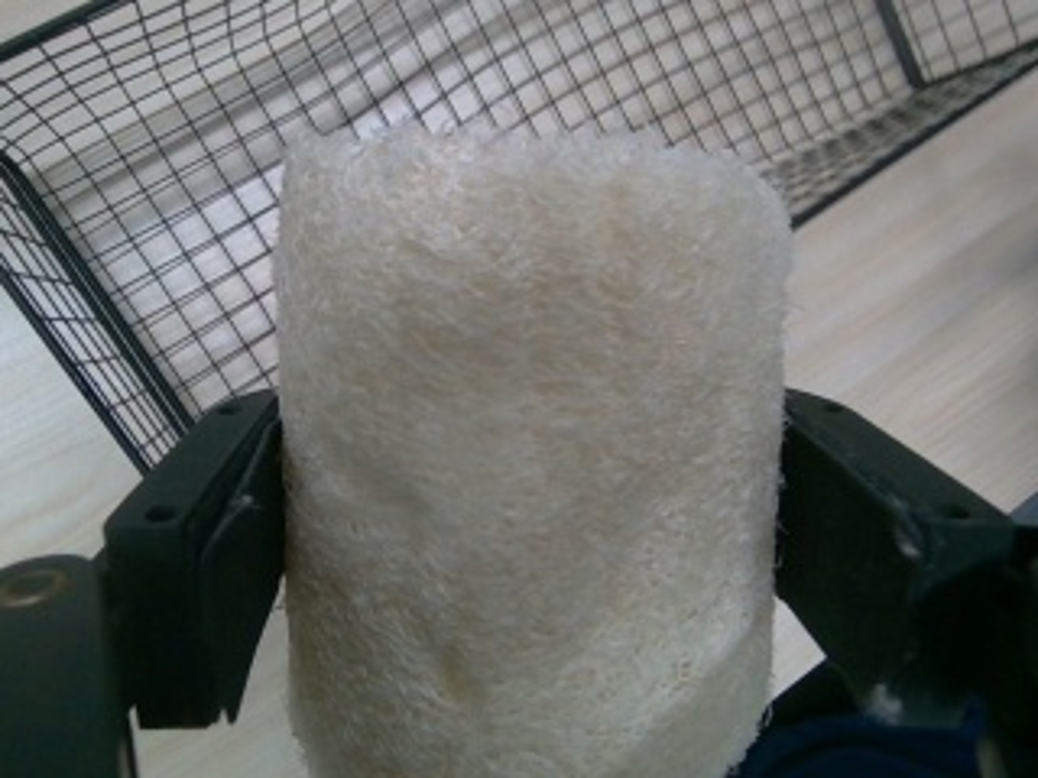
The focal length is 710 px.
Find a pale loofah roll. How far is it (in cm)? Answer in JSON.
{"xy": [533, 283], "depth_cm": 6.7}
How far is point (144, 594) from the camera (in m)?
0.066
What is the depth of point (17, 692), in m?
0.053
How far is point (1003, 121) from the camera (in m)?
0.347
